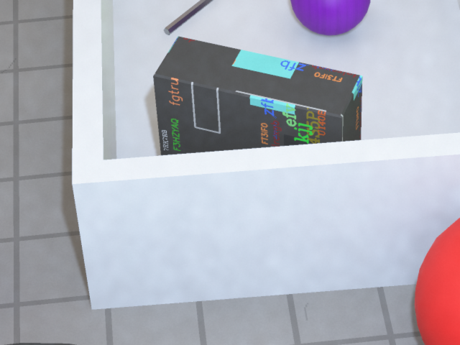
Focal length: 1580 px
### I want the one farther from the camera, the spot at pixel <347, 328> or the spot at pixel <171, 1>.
spot at pixel <171, 1>

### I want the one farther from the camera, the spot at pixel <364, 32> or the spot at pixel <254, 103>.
spot at pixel <364, 32>

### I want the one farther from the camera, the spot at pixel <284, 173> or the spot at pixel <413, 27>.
spot at pixel <413, 27>

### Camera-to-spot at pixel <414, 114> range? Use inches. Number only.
29.3

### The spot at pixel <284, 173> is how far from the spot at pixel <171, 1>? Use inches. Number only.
8.6

